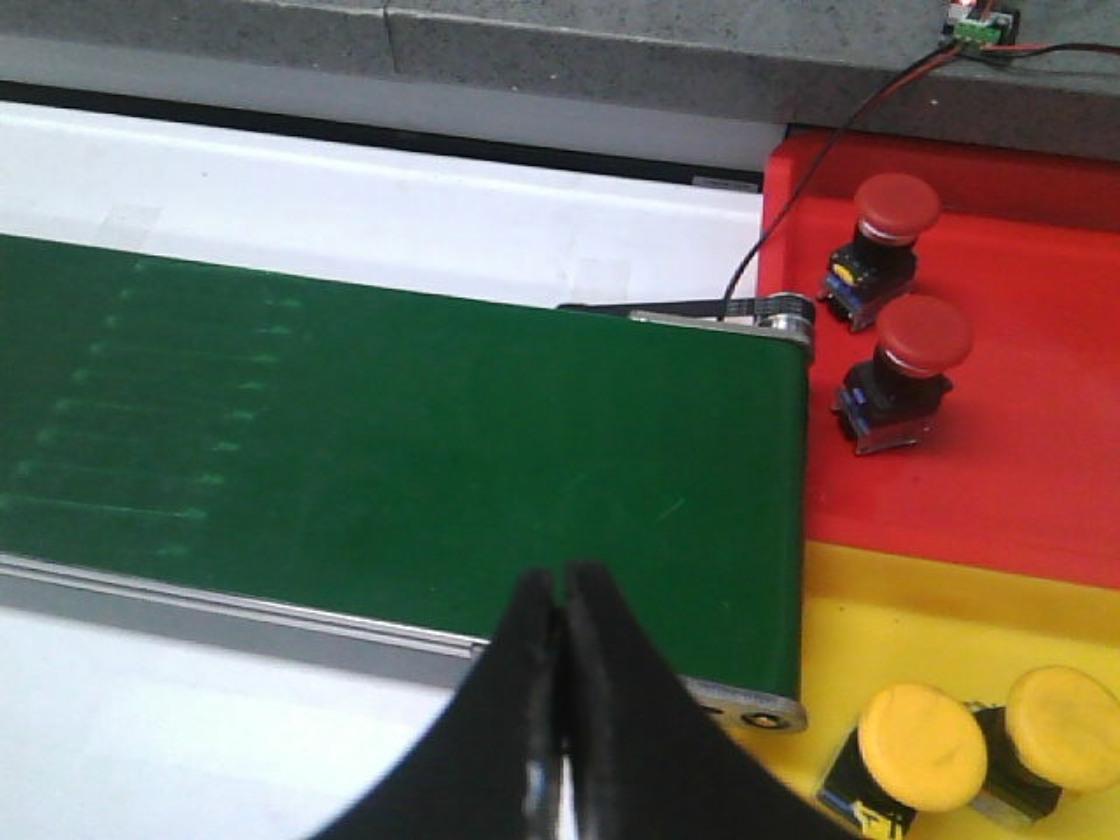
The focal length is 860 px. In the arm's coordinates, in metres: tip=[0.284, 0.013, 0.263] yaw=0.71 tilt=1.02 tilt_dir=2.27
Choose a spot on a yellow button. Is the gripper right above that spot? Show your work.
Yellow button: at (1063, 716)
Going straight down, the gripper lands: below the picture
Offset right in the picture: about 0.154 m
Offset up in the picture: about 0.041 m
Picture right, in the arm's axes = (cos(yaw), sin(yaw)) = (cos(0.71), sin(0.71)) = (0.758, 0.652)
Picture up, in the arm's axes = (-sin(yaw), cos(yaw)) = (-0.652, 0.758)
Move = offset right * picture right + offset up * picture up = 0.154 * (0.758, 0.652) + 0.041 * (-0.652, 0.758) = (0.090, 0.131) m
Target = tip + move = (0.284, 0.013) + (0.090, 0.131) = (0.374, 0.144) m
Length of the move = sqrt(0.090^2 + 0.131^2) = 0.159 m
Lined up (within 0.02 m)? 0.159 >= 0.02, so no
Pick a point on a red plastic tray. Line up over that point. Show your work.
Red plastic tray: at (1008, 489)
Going straight down, the gripper lands: below the picture
Offset right in the picture: about 0.203 m
Offset up in the picture: about 0.164 m
Picture right, in the arm's axes = (cos(yaw), sin(yaw)) = (cos(0.71), sin(0.71)) = (0.758, 0.652)
Picture up, in the arm's axes = (-sin(yaw), cos(yaw)) = (-0.652, 0.758)
Move = offset right * picture right + offset up * picture up = 0.203 * (0.758, 0.652) + 0.164 * (-0.652, 0.758) = (0.047, 0.257) m
Target = tip + move = (0.284, 0.013) + (0.047, 0.257) = (0.331, 0.270) m
Length of the move = sqrt(0.047^2 + 0.257^2) = 0.261 m
Lined up already (within 0.02 m)? 0.261 >= 0.02, so no
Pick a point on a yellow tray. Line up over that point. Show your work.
Yellow tray: at (888, 620)
Going straight down, the gripper lands: below the picture
Offset right in the picture: about 0.134 m
Offset up in the picture: about 0.102 m
Picture right, in the arm's axes = (cos(yaw), sin(yaw)) = (cos(0.71), sin(0.71)) = (0.758, 0.652)
Picture up, in the arm's axes = (-sin(yaw), cos(yaw)) = (-0.652, 0.758)
Move = offset right * picture right + offset up * picture up = 0.134 * (0.758, 0.652) + 0.102 * (-0.652, 0.758) = (0.035, 0.165) m
Target = tip + move = (0.284, 0.013) + (0.035, 0.165) = (0.319, 0.178) m
Length of the move = sqrt(0.035^2 + 0.165^2) = 0.169 m
Lined up already (within 0.02 m)? 0.169 >= 0.02, so no
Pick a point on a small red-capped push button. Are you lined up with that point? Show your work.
Small red-capped push button: at (923, 331)
Going straight down, the gripper lands: below the picture
Offset right in the picture: about 0.147 m
Offset up in the picture: about 0.193 m
Picture right, in the arm's axes = (cos(yaw), sin(yaw)) = (cos(0.71), sin(0.71)) = (0.758, 0.652)
Picture up, in the arm's axes = (-sin(yaw), cos(yaw)) = (-0.652, 0.758)
Move = offset right * picture right + offset up * picture up = 0.147 * (0.758, 0.652) + 0.193 * (-0.652, 0.758) = (-0.014, 0.242) m
Target = tip + move = (0.284, 0.013) + (-0.014, 0.242) = (0.270, 0.255) m
Length of the move = sqrt((-0.014)^2 + 0.242^2) = 0.242 m
Lined up (within 0.02 m)? 0.242 >= 0.02, so no
